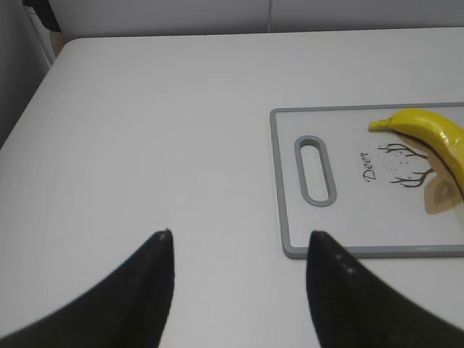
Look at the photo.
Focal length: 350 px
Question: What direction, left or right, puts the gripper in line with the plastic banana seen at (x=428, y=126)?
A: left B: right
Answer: B: right

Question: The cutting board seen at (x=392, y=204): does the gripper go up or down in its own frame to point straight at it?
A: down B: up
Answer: A: down

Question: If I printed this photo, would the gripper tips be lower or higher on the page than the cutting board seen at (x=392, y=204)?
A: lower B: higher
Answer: A: lower

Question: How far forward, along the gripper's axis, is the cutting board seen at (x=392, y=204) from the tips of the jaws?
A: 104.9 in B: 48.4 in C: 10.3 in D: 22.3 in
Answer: C: 10.3 in

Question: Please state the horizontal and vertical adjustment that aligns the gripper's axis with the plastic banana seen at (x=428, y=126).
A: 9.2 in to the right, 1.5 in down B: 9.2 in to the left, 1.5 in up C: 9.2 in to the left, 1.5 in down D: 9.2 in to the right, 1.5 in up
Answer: A: 9.2 in to the right, 1.5 in down

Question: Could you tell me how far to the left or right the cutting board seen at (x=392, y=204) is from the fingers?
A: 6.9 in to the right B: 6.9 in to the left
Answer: A: 6.9 in to the right

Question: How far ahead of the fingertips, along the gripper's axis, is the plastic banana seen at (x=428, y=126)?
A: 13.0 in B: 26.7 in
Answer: A: 13.0 in

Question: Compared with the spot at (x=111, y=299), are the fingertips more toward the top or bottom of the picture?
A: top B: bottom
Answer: A: top

